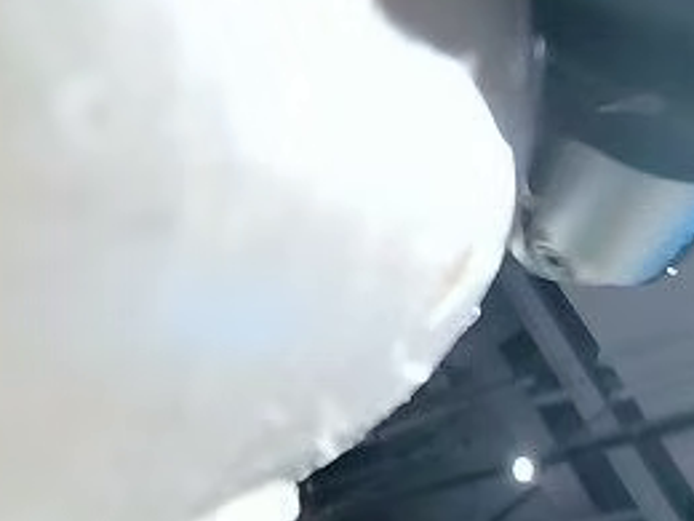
> What is the distance between the camera and point (76,468)? I need it in inches.
2.7
> Find the real distance, not the image one, between point (94,313) and point (193,142). I need it in inches.
0.6
> Is point (380,14) out past 6.4 inches from the camera?
no
> Distance between point (76,468) and point (230,129) please
I need it in inches.
1.2
> depth from camera for point (193,142)
I need it in inches.
2.5
> I'd like to know the distance between point (25,316) and point (380,14). I need it in inches.
1.5
